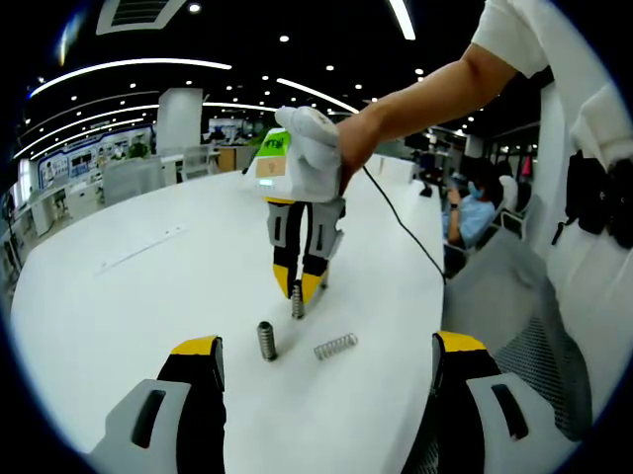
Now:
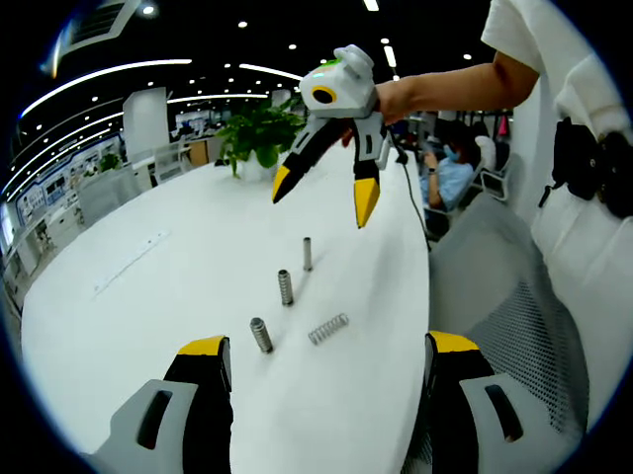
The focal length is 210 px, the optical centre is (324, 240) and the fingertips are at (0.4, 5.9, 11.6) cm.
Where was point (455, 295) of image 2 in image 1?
[466, 329]
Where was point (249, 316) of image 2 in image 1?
[258, 320]
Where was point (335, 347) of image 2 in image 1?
[341, 364]
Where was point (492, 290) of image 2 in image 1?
[504, 324]
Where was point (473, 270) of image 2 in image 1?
[486, 304]
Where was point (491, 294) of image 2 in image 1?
[502, 328]
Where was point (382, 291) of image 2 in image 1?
[393, 317]
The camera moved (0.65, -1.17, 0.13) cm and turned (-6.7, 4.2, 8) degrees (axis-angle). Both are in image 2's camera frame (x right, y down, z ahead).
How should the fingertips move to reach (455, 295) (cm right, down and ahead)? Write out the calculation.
In image 1: (466, 329)
Lens distortion: too large to triangulate
Estimated depth ≈ 26.8 cm
Right of the camera ≈ 20.1 cm
Down from the camera ≈ 8.4 cm
From the fingertips = (right, down, depth) − fingertips = (20.1, 8.4, 26.8) − (0.4, 5.9, 11.6) = (19.7, 2.5, 15.2) cm
Between the fingers? no
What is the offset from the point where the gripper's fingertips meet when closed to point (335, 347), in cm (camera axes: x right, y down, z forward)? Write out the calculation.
In image 1: (341, 364)
Lens distortion: too large to triangulate
Estimated depth ≈ 22.7 cm
Right of the camera ≈ 1.4 cm
Down from the camera ≈ 12.7 cm
From the fingertips = (right, down, depth) − fingertips = (1.4, 12.7, 22.7) − (0.4, 5.9, 11.6) = (1.0, 6.8, 11.1) cm
Between the fingers? no
